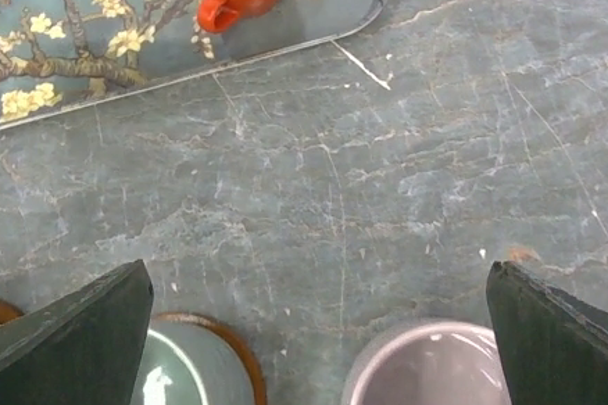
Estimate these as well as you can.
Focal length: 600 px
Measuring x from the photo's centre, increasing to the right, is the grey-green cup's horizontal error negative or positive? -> Negative
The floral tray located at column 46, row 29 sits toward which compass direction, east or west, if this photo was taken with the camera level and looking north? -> West
